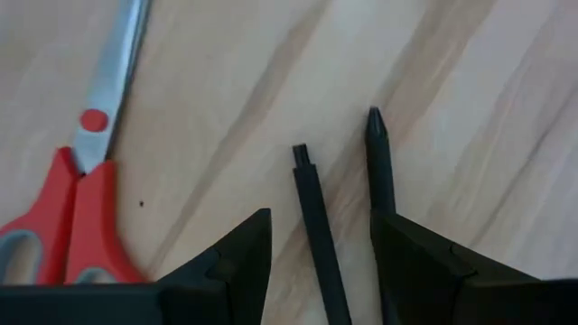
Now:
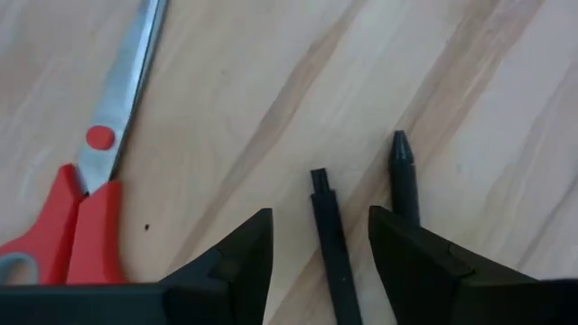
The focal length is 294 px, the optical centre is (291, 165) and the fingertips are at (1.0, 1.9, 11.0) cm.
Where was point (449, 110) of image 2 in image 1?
[420, 87]
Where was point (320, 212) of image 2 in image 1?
[302, 184]
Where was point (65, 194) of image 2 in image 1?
[63, 174]
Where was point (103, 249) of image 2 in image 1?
[102, 224]
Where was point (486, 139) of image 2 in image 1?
[455, 112]
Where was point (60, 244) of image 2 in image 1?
[61, 220]
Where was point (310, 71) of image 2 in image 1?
[290, 54]
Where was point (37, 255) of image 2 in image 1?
[39, 231]
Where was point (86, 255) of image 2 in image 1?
[86, 229]
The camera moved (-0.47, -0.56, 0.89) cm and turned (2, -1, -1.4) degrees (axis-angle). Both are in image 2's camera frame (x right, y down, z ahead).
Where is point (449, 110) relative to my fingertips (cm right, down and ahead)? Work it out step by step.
In image 1: (420, 87)
Lens distortion: small
With the camera's turn undone = (420, 87) rotated by (-2, 1, 1.4) degrees = (427, 101)
Parallax in x = 427 − 449 = -22 px
Pixels from centre = 427 − 291 = 136 px
Depth = (focal length × move right − pixels from centre × move ahead) / parallax = (294 × (-0.47) − 136 × 0.89) / (-22) = (-138.18 − 121.04) / (-22) = -259.22 / (-22) = 11.8 cm
Right of the camera = (x − centre x) × depth / focal length = (449 − 291) × 11.8 / 294 = 6.3 cm
Down from the camera = (y − centre y) × depth / focal length = (110 − 165) × 11.8 / 294 = -2.2 cm
Offset = (right, down, depth) − fingertips = (6.3, -2.2, 11.8) − (1.0, 1.9, 11.0) = (5.3, -4.1, 0.8) cm
Between the fingers? no
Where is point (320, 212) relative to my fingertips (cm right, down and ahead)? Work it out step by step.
In image 1: (302, 184)
Lens distortion: small
With the camera's turn undone = (302, 184) rotated by (-2, 1, 1.4) degrees = (307, 195)
Parallax in y = 195 − 212 = -17 px
Pixels from centre = 195 − 165 = 30 px
Depth = (focal length × move down − pixels from centre × move ahead) / parallax = (294 × (-0.56) − 30 × 0.89) / (-17) = (-164.64 − 26.7) / (-17) = -191.34 / (-17) = 11.3 cm
Right of the camera = (x − centre x) × depth / focal length = (320 − 291) × 11.3 / 294 = 1.1 cm
Down from the camera = (y − centre y) × depth / focal length = (212 − 165) × 11.3 / 294 = 1.8 cm
Offset = (right, down, depth) − fingertips = (1.1, 1.8, 11.3) − (1.0, 1.9, 11.0) = (0.1, -0.1, 0.3) cm
Between the fingers? yes
